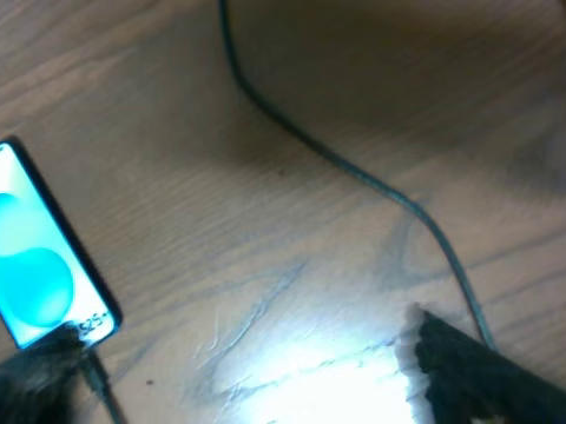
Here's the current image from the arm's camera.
- By how much, and which way, is the phone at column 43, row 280 off to the side of the gripper? Don't use digits.
- thirteen centimetres to the left
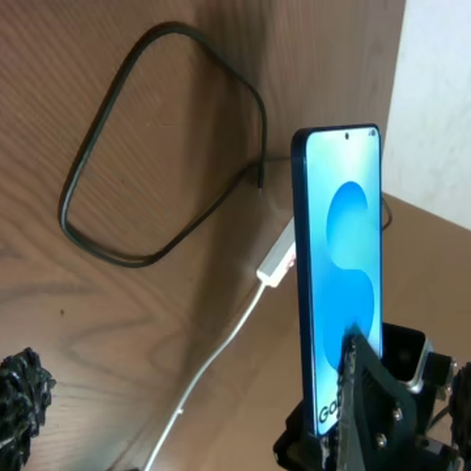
- By how much, and which way, is the phone at column 335, row 152 off to the side of the gripper? Don't use digits.
- four centimetres to the right
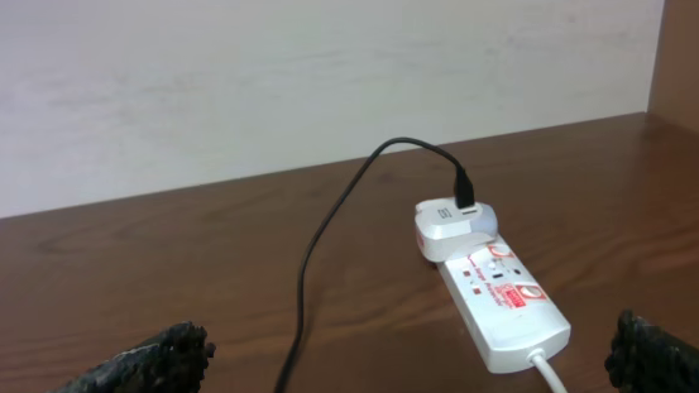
- By how much, and which way, is the power strip at column 518, row 325 off to the side of the gripper? Don't use digits.
- eight centimetres to the right
